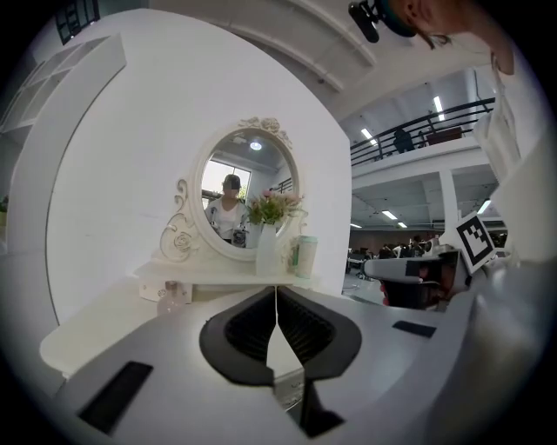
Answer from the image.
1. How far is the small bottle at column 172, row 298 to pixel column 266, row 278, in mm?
334mm
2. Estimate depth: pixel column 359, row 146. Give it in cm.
299.2cm
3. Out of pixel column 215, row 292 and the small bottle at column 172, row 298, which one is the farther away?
pixel column 215, row 292
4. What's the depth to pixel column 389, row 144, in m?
2.320m
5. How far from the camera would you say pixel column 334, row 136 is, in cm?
93.5cm
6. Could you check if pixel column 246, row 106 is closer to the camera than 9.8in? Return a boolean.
false
